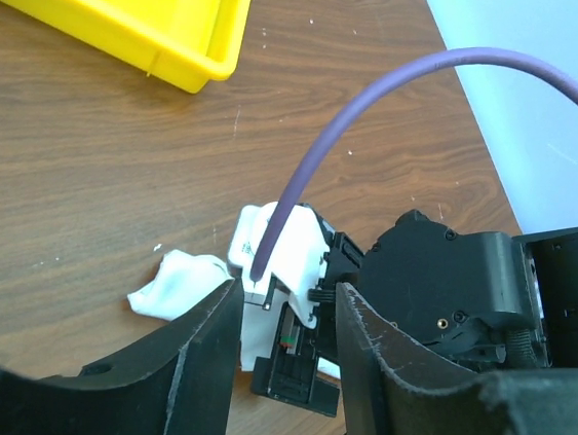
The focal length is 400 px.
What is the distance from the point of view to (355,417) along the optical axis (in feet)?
0.282

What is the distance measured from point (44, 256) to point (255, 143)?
224mm

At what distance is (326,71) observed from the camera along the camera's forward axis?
53.5 centimetres

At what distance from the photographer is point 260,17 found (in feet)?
1.625

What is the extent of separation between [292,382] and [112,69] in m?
0.310

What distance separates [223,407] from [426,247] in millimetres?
111

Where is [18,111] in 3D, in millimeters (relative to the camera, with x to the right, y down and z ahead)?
(-208, -81, 318)

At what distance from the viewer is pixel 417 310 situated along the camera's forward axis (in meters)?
0.169

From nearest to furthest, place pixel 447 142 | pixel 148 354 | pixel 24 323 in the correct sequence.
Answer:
pixel 148 354 < pixel 24 323 < pixel 447 142

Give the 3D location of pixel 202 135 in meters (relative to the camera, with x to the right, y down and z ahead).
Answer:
(-0.085, -0.081, 0.401)

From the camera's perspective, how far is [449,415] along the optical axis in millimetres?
40

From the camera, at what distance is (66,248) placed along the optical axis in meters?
0.307

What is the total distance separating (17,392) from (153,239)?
319 millimetres

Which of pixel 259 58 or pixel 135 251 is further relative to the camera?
pixel 259 58

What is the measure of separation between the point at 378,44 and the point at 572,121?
0.371 m

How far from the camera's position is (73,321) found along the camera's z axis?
0.296 meters

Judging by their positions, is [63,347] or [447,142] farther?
[447,142]

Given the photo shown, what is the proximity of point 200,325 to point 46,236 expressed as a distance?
0.259m

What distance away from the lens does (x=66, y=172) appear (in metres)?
0.323

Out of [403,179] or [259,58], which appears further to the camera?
[403,179]

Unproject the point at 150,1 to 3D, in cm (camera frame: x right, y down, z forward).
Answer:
(-14.0, -21.9, 41.4)

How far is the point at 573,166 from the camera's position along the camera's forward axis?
2.228 feet

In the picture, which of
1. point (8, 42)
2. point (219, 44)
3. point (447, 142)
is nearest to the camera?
point (8, 42)
